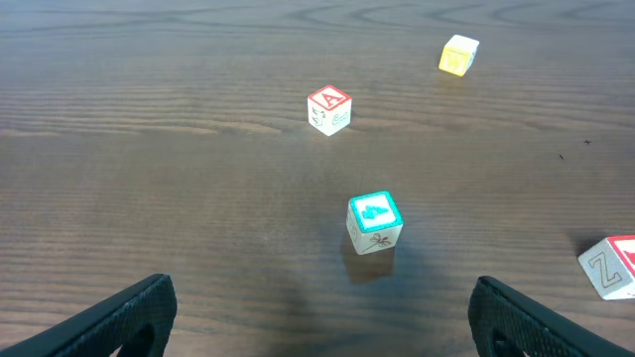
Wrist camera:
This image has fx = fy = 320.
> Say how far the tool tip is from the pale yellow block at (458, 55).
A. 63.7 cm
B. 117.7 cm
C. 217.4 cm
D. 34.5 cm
D. 34.5 cm
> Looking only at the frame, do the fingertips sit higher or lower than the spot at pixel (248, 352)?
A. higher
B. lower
A. higher
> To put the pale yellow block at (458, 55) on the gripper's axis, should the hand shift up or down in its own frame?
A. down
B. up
B. up
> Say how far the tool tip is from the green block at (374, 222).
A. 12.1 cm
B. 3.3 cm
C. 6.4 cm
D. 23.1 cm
A. 12.1 cm
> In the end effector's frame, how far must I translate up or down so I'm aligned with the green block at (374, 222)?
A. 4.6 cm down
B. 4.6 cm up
A. 4.6 cm down
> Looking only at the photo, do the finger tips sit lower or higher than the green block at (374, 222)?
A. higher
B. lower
B. lower
